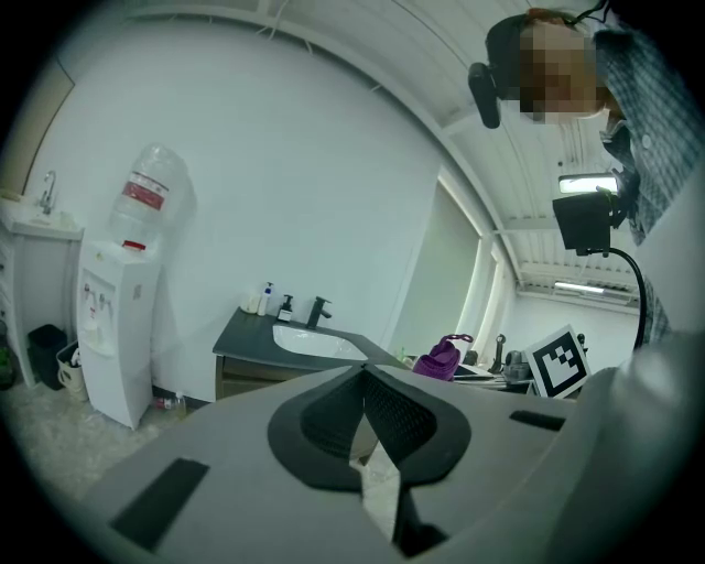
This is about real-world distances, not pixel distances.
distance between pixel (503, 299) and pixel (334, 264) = 3939 millimetres
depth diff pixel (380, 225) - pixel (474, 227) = -1031 millimetres
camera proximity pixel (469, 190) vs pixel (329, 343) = pixel (329, 343)
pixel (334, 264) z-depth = 993 millimetres
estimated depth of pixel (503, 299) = 2961 millimetres
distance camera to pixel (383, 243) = 1154 millimetres
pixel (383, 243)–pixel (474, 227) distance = 1959 millimetres
